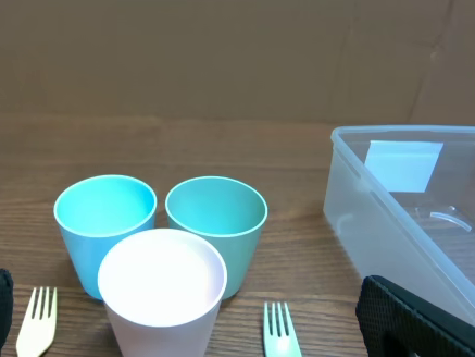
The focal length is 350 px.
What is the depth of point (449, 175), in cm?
38.9
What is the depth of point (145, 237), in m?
0.240
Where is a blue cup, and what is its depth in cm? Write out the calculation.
Pixel: (105, 206)
Endpoints: (71, 259), (129, 178)
Apparent span = sqrt((129 - 71)^2 + (259 - 178)^2) = 100 px
Real span ≈ 7.8 cm
Distance from the camera = focal length * real span / apparent span = 350 * 7.8 / 100 = 27.3 cm
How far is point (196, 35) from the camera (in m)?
0.546
